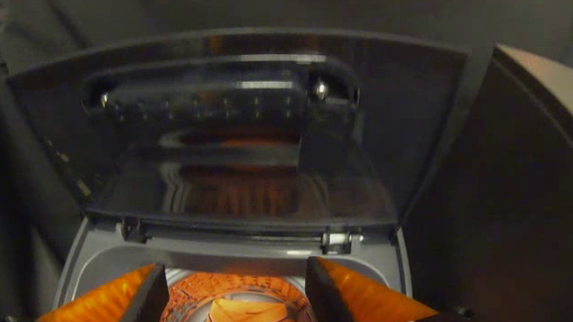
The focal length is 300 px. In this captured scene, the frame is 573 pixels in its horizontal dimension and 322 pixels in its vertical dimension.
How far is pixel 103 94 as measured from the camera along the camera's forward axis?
18.1 cm

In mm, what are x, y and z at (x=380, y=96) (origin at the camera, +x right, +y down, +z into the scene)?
(63, -47, 186)

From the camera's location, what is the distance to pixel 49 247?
0.739 m

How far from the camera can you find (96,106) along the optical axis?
189 millimetres

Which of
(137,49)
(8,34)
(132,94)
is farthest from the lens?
(8,34)

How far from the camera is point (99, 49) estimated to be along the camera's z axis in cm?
15.4

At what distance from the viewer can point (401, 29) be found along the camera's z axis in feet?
1.580

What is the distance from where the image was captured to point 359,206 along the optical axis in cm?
27.5

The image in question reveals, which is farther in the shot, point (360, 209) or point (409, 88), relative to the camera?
point (360, 209)

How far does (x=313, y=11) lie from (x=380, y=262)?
18.25 inches

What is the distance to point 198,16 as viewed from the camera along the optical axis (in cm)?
47.6

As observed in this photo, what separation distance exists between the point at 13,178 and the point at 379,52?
2.930ft

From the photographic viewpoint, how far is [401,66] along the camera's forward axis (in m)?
0.168

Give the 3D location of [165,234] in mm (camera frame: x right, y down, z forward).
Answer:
(-136, 98, 311)

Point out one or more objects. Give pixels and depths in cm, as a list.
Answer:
- grey washing machine (227, 248): 30.2 cm

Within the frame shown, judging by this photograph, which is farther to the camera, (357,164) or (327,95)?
(357,164)

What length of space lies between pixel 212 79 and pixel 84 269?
11.74 inches

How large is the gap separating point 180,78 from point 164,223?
0.205 m
